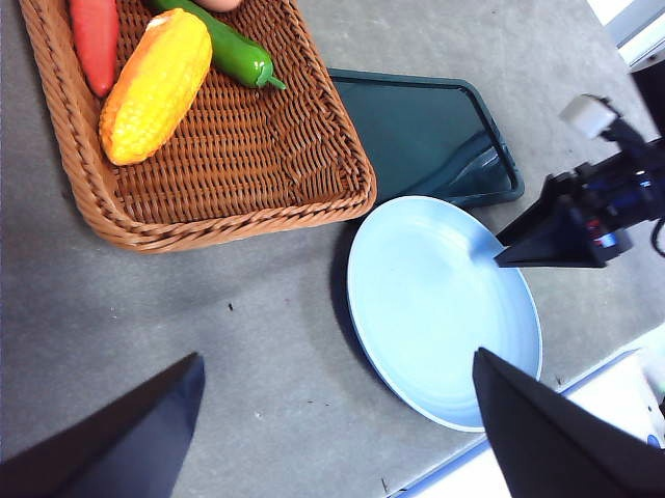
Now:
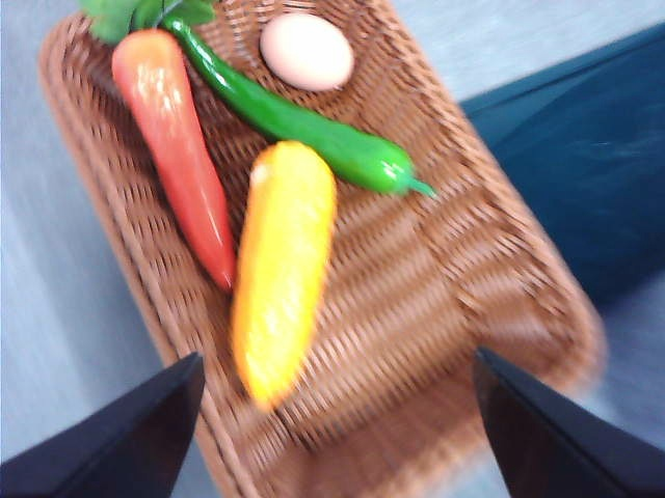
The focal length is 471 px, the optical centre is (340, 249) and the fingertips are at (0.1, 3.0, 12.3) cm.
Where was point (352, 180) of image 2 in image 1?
[227, 64]
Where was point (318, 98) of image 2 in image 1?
[213, 13]
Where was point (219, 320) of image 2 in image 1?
[93, 113]
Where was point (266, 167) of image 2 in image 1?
[162, 18]
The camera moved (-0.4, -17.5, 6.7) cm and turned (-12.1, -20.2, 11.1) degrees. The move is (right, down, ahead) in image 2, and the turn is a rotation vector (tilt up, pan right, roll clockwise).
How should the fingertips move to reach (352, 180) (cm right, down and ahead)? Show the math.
Same point in image 1: (227, 64)
Lens distortion: small
Without the rotation = (227, 64) rotated by (12.1, 20.2, -11.1) degrees = (346, -42)
Parallax in y = -42 - 180 = -222 px
Pixels from centre = -42 - 249 = -291 px
Depth = (focal length * move down - pixels from centre * move ahead) / parallax = (471 * (-17.5) - (-291) * 6.7) / (-222) = (-8242.5 - (-1949.7)) / (-222) = -6292.8 / (-222) = 28.3 cm
Right of the camera = (x - centre x) * depth / focal length = (352 - 340) * 28.3 / 471 = 0.7 cm
Down from the camera = (y - centre y) * depth / focal length = (180 - 249) * 28.3 / 471 = -4.1 cm
From the fingertips = (right, down, depth) - fingertips = (0.7, -4.1, 28.3) - (0.1, 3.0, 12.3) = (0.6, -7.1, 16.0) cm
Would closing now pinch that exact spot? no
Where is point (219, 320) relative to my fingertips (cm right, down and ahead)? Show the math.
Same point in image 1: (93, 113)
Lens distortion: small
Without the rotation = (93, 113) rotated by (12.1, 20.2, -11.1) degrees = (239, 55)
Parallax in y = 55 - 320 = -265 px
Pixels from centre = 55 - 249 = -194 px
Depth = (focal length * move down - pixels from centre * move ahead) / parallax = (471 * (-17.5) - (-194) * 6.7) / (-265) = (-8242.5 - (-1299.8)) / (-265) = -6942.7 / (-265) = 26.2 cm
Right of the camera = (x - centre x) * depth / focal length = (219 - 340) * 26.2 / 471 = -6.7 cm
Down from the camera = (y - centre y) * depth / focal length = (320 - 249) * 26.2 / 471 = 3.9 cm
From the fingertips = (right, down, depth) - fingertips = (-6.7, 3.9, 26.2) - (0.1, 3.0, 12.3) = (-6.8, 0.9, 13.9) cm
Would closing now pinch that exact spot? no
